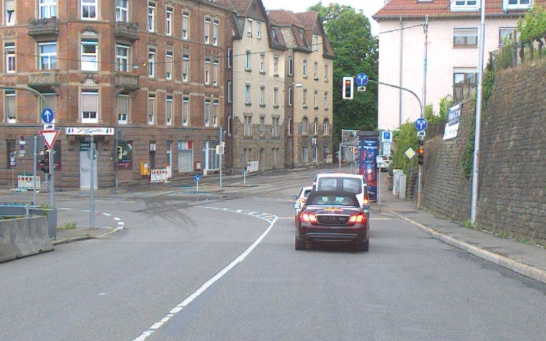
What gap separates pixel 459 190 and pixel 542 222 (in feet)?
48.8

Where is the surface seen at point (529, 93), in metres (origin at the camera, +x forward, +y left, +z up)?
(27.71, -7.54, 2.16)

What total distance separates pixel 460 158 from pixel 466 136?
0.91m

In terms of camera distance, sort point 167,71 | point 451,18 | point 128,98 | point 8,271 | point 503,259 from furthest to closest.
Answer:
point 167,71 > point 128,98 > point 451,18 > point 503,259 > point 8,271

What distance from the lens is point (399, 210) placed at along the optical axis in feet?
162

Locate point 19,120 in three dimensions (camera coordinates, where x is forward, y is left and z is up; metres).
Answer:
(74.55, 19.43, 3.70)

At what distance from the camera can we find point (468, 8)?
70.7 metres

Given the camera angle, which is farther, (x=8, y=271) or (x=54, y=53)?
(x=54, y=53)

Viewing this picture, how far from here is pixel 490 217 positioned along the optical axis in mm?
30254

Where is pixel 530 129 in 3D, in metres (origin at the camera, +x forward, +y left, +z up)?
(26.66, -7.29, 1.12)

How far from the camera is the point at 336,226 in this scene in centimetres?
2240

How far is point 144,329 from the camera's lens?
32.8 feet

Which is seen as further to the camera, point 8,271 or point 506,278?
point 8,271

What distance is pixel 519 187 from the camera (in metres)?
26.7

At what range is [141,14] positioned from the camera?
7680 centimetres

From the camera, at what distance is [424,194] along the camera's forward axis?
49.5 metres

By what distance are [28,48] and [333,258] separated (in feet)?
191

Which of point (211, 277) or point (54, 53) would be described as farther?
point (54, 53)

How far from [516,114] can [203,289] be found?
17.9 m

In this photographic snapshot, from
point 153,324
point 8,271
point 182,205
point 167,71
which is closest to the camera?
point 153,324

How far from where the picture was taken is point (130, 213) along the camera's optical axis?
49.4m

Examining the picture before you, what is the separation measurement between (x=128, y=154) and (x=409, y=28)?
77.6ft

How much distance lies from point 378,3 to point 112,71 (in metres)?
21.3
